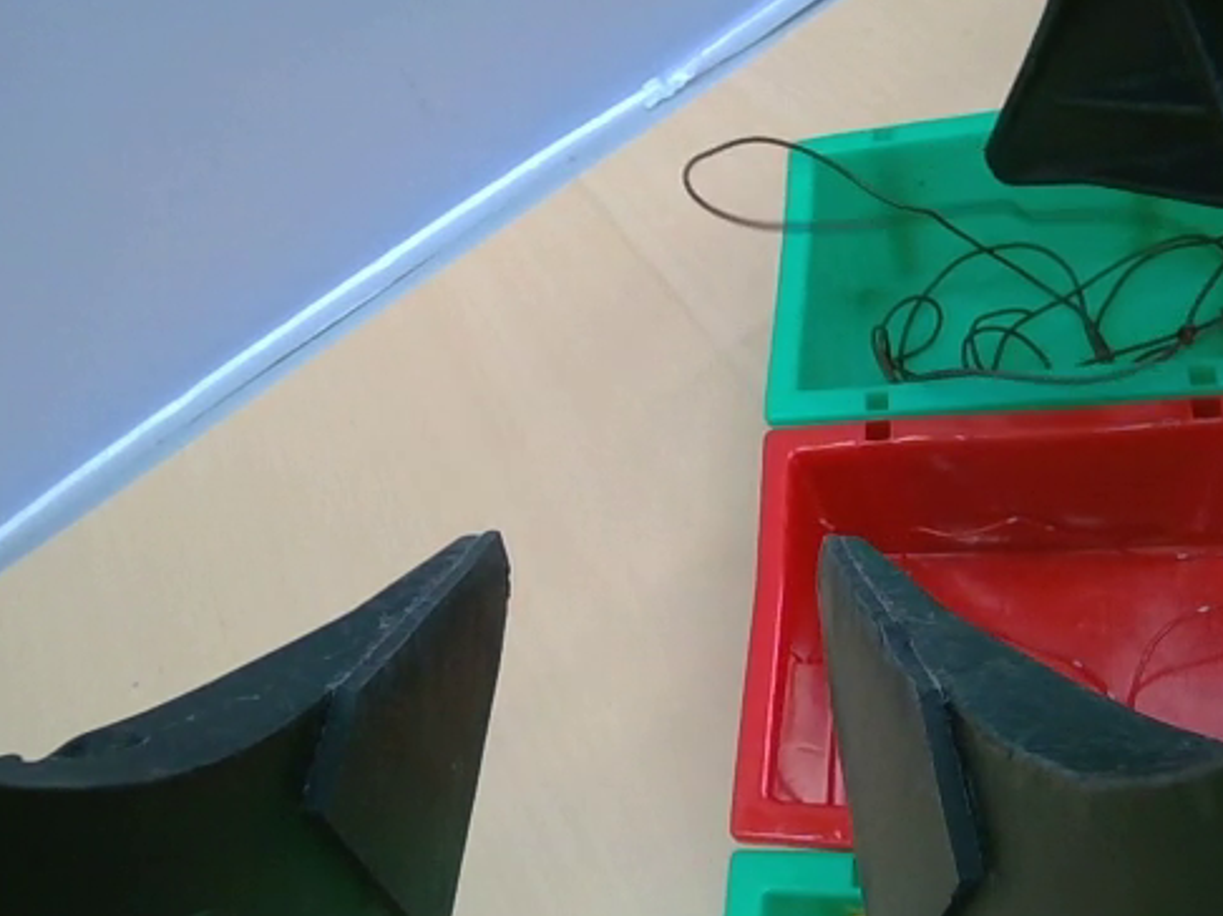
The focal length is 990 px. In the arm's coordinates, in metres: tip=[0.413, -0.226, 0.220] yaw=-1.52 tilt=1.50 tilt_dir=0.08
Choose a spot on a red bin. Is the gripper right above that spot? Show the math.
Red bin: pixel (1204, 557)
Going straight down, the gripper lands at: (885, 841)
Error right in the picture ~ 0.112 m
Error up in the picture ~ 0.076 m
Picture right, in the arm's axes = (cos(yaw), sin(yaw)) = (cos(-1.52), sin(-1.52)) = (0.051, -0.999)
Picture up, in the arm's axes = (-sin(yaw), cos(yaw)) = (0.999, 0.051)
Move = error right * picture right + error up * picture up = 0.112 * (0.051, -0.999) + 0.076 * (0.999, 0.051) = (0.082, -0.108) m
New position = tip + move = (0.413, -0.226) + (0.082, -0.108) = (0.495, -0.334) m
Length of the move = sqrt(0.082**2 + (-0.108)**2) = 0.136 m
Lined up (within 0.02 m)? 0.136 >= 0.02, so no
